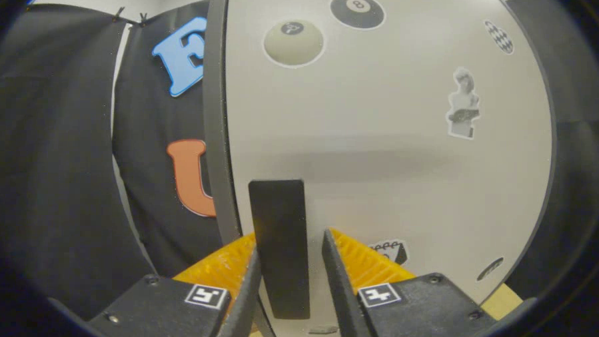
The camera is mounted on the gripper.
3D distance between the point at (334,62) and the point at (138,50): 1093mm
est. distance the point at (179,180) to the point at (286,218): 779mm
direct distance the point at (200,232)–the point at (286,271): 778mm
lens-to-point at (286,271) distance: 131mm
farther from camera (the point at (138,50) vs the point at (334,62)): the point at (138,50)
